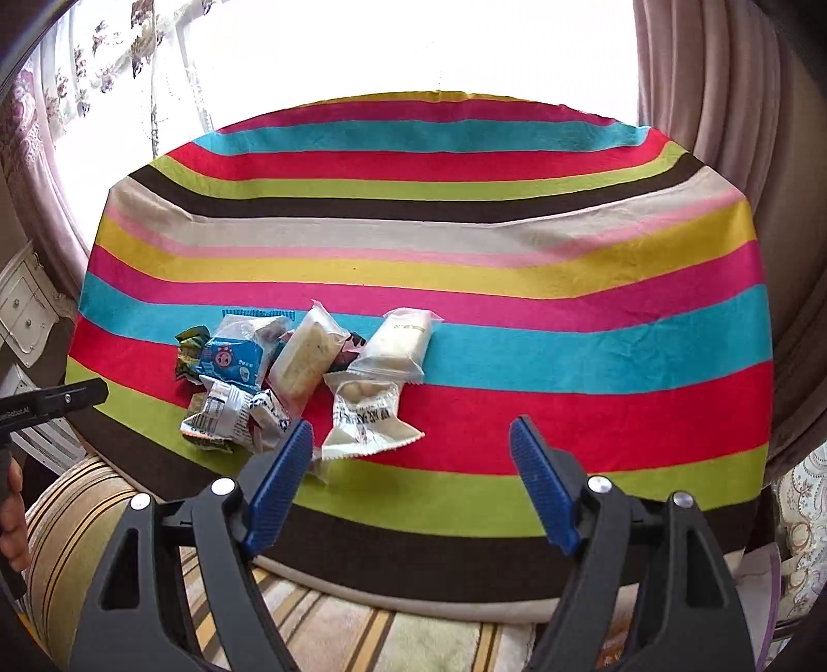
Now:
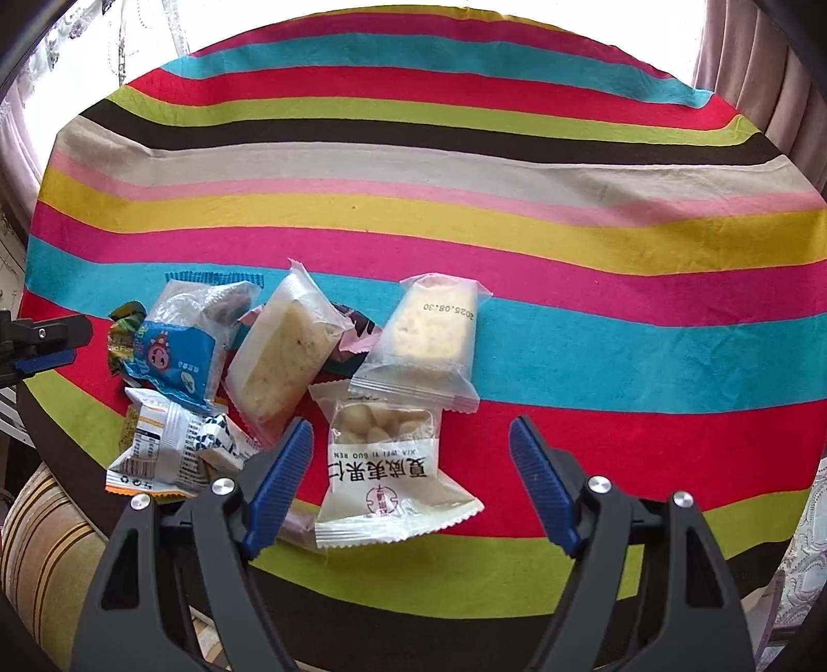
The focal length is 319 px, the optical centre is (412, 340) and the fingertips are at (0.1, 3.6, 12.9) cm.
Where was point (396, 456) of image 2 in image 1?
[374, 408]
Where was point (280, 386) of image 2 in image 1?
[306, 374]
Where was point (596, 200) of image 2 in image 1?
[534, 247]
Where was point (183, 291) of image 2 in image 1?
[238, 320]
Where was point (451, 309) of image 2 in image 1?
[410, 327]
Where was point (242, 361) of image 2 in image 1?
[281, 361]
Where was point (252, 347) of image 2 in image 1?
[288, 352]
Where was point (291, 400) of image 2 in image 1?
[312, 383]
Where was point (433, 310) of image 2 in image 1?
[399, 328]
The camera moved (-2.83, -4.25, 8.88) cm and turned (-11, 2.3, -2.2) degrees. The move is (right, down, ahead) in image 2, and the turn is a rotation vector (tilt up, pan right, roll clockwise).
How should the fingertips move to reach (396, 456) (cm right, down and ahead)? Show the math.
Same point in image 1: (374, 408)
Lens distortion: small
Without the rotation = (374, 408) rotated by (11, -2.3, 2.2) degrees = (360, 344)
Shift in y = 344 − 456 = -112 px
Pixels from centre = 344 − 340 = 4 px
Depth = (focal length × move down − pixels from centre × move ahead) / shift = (319 × (-4.25) − 4 × 8.88) / (-112) = (-1355.75 − 35.52) / (-112) = -1391.27 / (-112) = 12.4 cm
Right of the camera ≈ -0.7 cm
Down from the camera ≈ 4.8 cm
From the fingertips = (right, down, depth) − fingertips = (-0.7, 4.8, 12.4) − (0.1, 3.6, 12.9) = (-0.8, 1.2, -0.5) cm
Would closing now pinch that exact spot? yes
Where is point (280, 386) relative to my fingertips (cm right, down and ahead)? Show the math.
Same point in image 1: (306, 374)
Lens distortion: small
Without the rotation = (306, 374) rotated by (11, -2.3, 2.2) degrees = (292, 308)
Shift in y = 308 − 386 = -78 px
Pixels from centre = 308 − 340 = -32 px
Depth = (focal length × move down − pixels from centre × move ahead) / shift = (319 × (-4.25) − (-32) × 8.88) / (-78) = (-1355.75 − (-284.16)) / (-78) = -1071.59 / (-78) = 13.7 cm
Right of the camera ≈ -6.1 cm
Down from the camera ≈ 2.2 cm
From the fingertips = (right, down, depth) − fingertips = (-6.1, 2.2, 13.7) − (0.1, 3.6, 12.9) = (-6.2, -1.4, 0.8) cm
Would closing now pinch that exact spot? no
